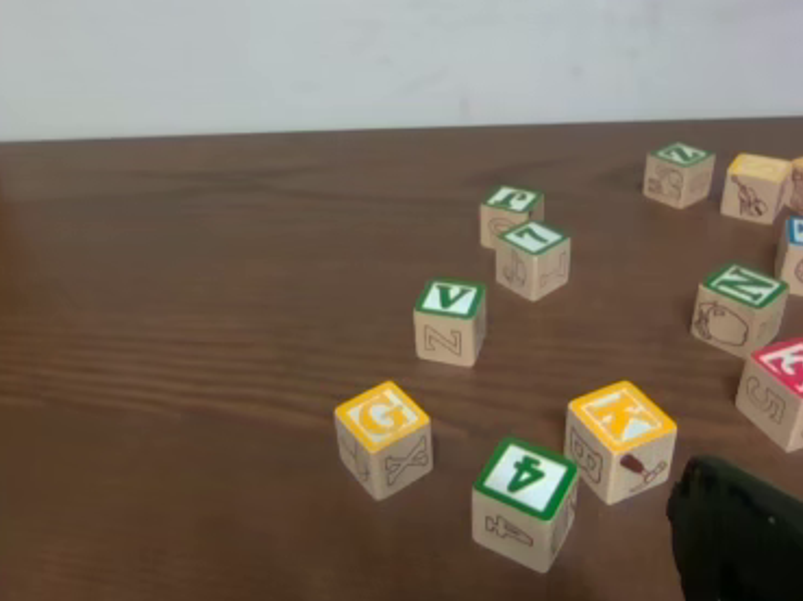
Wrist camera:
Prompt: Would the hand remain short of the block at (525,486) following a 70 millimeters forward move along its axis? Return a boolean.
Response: True

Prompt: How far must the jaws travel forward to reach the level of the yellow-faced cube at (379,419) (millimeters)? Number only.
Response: 159

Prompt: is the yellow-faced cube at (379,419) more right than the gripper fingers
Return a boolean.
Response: True

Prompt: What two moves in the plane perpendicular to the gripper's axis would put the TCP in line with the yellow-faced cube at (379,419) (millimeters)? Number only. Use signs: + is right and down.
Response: 23, 119

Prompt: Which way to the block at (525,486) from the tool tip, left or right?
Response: right

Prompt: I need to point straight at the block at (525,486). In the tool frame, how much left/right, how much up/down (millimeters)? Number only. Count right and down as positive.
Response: 73, 117

